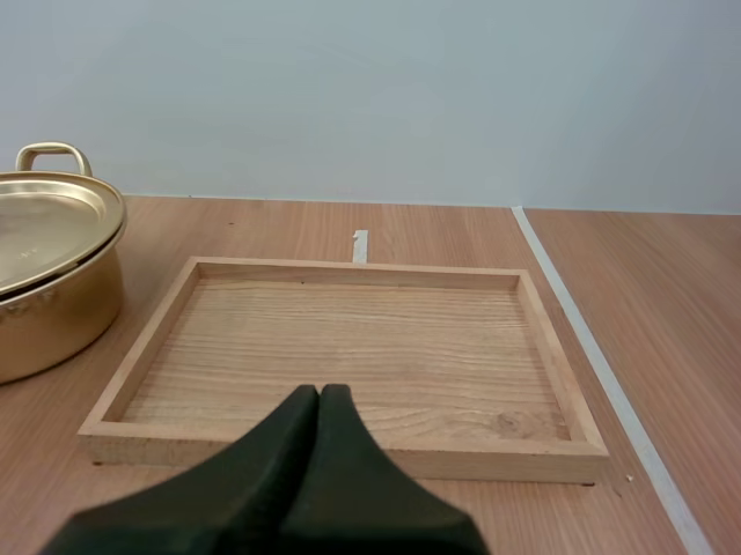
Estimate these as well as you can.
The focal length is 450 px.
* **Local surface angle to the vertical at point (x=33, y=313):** 16 deg
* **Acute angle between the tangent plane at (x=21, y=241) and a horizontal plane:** 9 deg
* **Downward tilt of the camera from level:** 36 deg
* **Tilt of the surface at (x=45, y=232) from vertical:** 83 deg
